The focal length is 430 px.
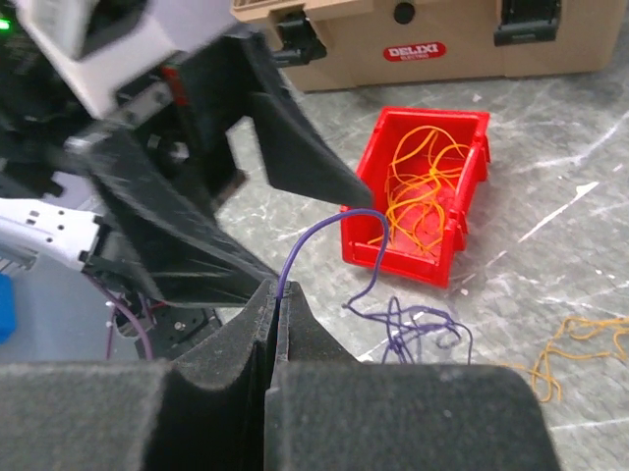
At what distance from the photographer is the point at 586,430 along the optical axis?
365 mm

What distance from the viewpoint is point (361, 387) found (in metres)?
0.032

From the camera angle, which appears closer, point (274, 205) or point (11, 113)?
point (11, 113)

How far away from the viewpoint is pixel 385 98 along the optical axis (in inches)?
23.98

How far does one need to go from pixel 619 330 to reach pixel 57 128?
469 millimetres

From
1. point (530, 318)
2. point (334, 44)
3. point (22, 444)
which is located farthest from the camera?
point (334, 44)

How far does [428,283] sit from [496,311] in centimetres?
7.2

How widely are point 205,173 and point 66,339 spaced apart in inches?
22.07

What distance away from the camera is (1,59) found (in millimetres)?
196

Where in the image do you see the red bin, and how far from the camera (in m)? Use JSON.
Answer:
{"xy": [428, 263], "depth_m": 0.434}

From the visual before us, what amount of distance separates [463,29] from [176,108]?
39.2 cm

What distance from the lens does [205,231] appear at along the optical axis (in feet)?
0.626

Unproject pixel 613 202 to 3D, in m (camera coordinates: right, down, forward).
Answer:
(0.298, -0.033, 0.434)

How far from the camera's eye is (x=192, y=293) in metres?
0.224

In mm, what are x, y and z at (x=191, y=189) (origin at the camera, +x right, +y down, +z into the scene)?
(-68, -25, 230)

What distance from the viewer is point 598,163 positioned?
17.95 inches

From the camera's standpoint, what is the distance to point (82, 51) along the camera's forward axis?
173mm

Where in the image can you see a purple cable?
[315, 227]

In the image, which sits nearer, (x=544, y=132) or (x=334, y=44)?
(x=544, y=132)
